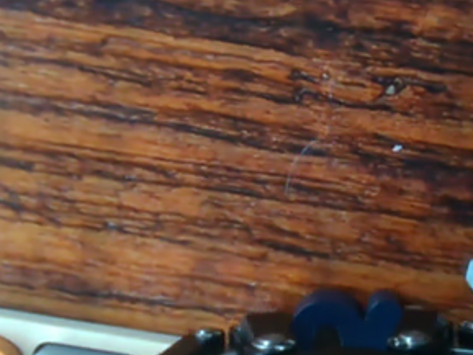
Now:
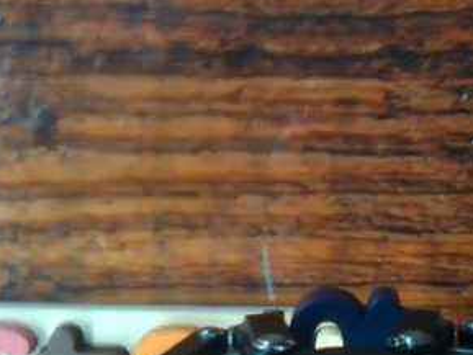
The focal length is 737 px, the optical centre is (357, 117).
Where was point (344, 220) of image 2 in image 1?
[215, 225]
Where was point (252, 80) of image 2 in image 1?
[124, 31]
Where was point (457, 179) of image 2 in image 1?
[366, 193]
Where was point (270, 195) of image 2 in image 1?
[125, 180]
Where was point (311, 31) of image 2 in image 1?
out of view
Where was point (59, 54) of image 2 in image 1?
out of view
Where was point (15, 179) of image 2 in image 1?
out of view
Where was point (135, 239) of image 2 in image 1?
out of view
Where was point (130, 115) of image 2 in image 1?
out of view
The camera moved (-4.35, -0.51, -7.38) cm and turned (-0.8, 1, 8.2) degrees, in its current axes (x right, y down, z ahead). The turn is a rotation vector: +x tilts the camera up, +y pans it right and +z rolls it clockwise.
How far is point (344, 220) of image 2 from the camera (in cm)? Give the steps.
Same point in image 1: (215, 225)
Lens distortion: small
Corrected for the turn = (215, 225) rotated by (0.8, -1, -8.2) degrees = (218, 235)
Disparity in x = 218 - 344 = -126 px
Pixels from centre = 218 - 357 = -139 px
Depth = (focal length * move right - pixels from centre * move ahead) / disparity = (737 * (-4.35) - (-139) * (-7.38)) / (-126) = (-3205.95 - 1025.82) / (-126) = -4231.77 / (-126) = 33.6 cm
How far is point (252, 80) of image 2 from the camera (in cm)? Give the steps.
Same point in image 1: (124, 31)
Lens distortion: small
Corrected for the turn = (124, 31) rotated by (0.8, -1, -8.2) degrees = (99, 55)
Disparity in x = 99 - 252 = -153 px
Pixels from centre = 99 - 357 = -258 px
Depth = (focal length * move right - pixels from centre * move ahead) / disparity = (737 * (-4.35) - (-258) * (-7.38)) / (-153) = (-3205.95 - 1904.04) / (-153) = -5109.99 / (-153) = 33.4 cm
